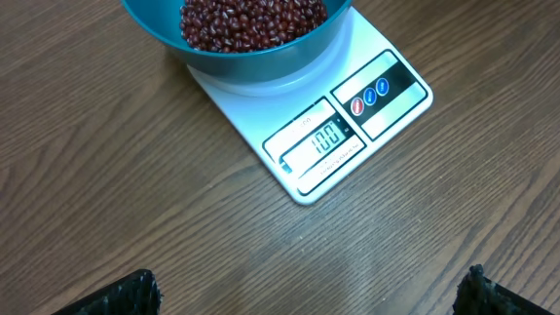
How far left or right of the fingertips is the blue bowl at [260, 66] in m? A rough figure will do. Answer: 0.03 m left
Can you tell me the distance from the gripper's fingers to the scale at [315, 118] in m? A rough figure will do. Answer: Approximately 0.19 m
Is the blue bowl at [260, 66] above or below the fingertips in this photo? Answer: Above
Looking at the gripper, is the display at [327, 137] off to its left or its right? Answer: Right
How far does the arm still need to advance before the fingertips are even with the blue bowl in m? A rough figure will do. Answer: Approximately 0.14 m
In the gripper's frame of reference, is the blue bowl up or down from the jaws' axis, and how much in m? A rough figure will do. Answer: 0.05 m up
